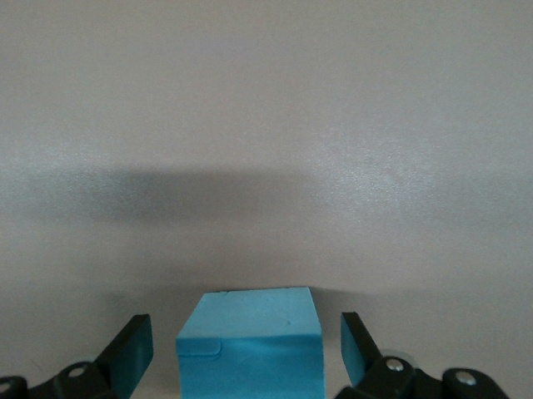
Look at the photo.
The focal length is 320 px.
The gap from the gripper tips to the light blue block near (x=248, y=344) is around 36 millimeters.
